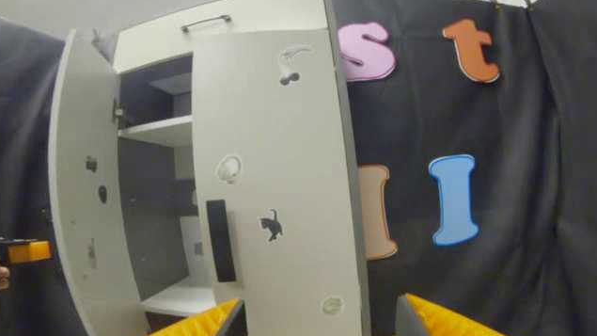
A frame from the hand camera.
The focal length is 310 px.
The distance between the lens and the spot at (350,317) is four hundred seventy-seven millimetres.
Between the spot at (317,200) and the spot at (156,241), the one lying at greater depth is the spot at (156,241).
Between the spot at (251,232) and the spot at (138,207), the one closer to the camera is the spot at (251,232).
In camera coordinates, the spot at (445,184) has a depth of eight hundred forty-two millimetres.
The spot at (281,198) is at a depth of five hundred four millimetres.
